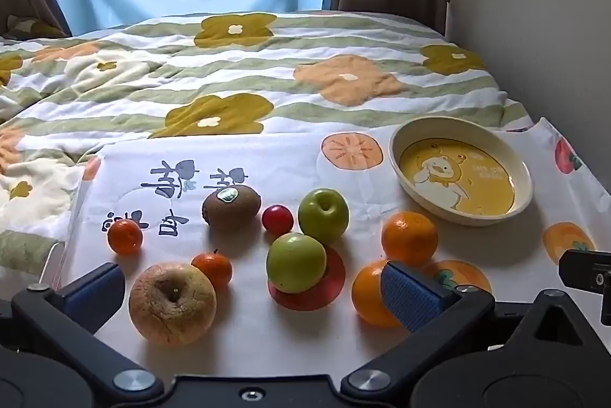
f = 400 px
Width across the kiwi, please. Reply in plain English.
5.9 centimeters or so.
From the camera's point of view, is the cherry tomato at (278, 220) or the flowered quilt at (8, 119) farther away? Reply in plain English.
Farther: the flowered quilt
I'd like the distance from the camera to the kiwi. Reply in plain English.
39.8 centimeters.
